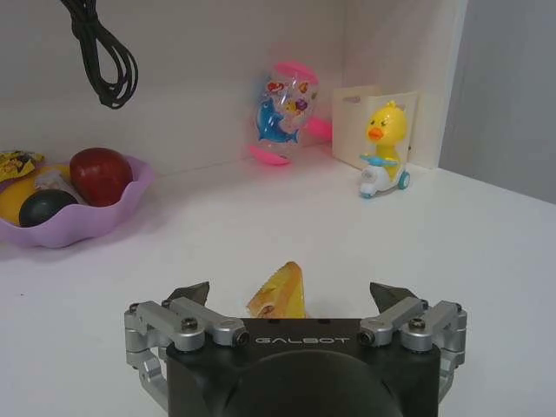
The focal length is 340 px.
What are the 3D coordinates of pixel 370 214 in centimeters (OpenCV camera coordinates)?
(12.5, 0.3, 43.9)

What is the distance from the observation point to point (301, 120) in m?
0.564

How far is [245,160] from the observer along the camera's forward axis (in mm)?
653

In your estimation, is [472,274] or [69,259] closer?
[472,274]

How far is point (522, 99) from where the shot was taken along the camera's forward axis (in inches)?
31.21

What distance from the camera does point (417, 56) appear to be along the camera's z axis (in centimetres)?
53.7

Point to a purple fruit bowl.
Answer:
[79,200]

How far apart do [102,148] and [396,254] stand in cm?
38.8

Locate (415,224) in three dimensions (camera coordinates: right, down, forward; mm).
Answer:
(172, 16, 411)

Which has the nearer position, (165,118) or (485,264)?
(485,264)

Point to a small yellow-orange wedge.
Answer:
[278, 294]

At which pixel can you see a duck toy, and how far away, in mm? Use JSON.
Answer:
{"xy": [382, 160], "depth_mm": 469}

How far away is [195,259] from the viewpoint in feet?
1.189

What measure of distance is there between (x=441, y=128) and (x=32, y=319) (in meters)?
0.588

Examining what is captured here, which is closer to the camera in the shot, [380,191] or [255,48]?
[380,191]

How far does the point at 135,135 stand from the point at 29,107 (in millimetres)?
141

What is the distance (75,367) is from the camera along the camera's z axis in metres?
0.246

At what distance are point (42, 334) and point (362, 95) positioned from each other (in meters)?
0.590

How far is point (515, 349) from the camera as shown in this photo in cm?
24.4

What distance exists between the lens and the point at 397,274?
327 millimetres
